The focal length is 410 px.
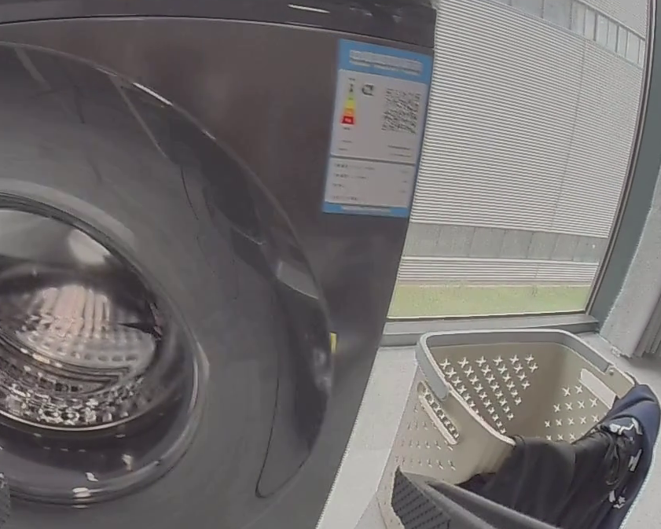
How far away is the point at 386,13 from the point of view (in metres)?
0.24

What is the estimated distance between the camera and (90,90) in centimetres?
16.7

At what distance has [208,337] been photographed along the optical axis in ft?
0.84

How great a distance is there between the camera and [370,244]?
295mm

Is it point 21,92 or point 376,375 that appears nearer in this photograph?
point 21,92

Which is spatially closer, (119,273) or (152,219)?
(152,219)

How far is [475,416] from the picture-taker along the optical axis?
50.1cm

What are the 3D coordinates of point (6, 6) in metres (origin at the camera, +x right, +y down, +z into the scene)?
(-0.167, -0.151, 0.156)

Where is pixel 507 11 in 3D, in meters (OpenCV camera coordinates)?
(0.566, -0.728, 1.124)

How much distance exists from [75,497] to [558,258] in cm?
172.0

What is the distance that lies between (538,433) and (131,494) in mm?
800

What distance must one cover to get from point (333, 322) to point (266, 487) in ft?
0.47

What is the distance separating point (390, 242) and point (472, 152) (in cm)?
108.1

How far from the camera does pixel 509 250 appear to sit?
4.805ft

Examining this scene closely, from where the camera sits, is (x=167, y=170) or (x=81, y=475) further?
(x=81, y=475)

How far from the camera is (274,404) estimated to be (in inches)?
11.03

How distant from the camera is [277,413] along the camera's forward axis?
0.930 feet

